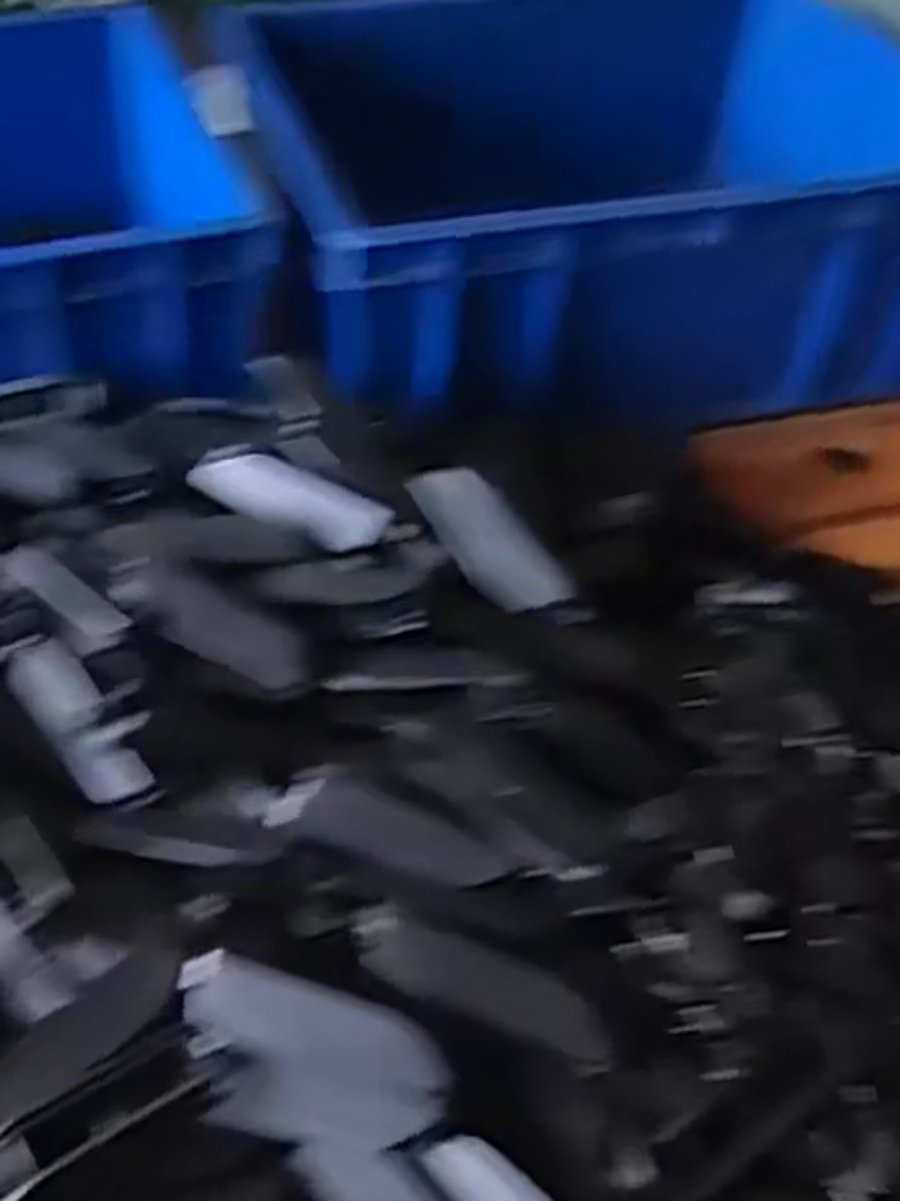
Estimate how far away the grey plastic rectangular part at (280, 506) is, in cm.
40.6
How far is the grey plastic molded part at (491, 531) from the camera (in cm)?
39.6
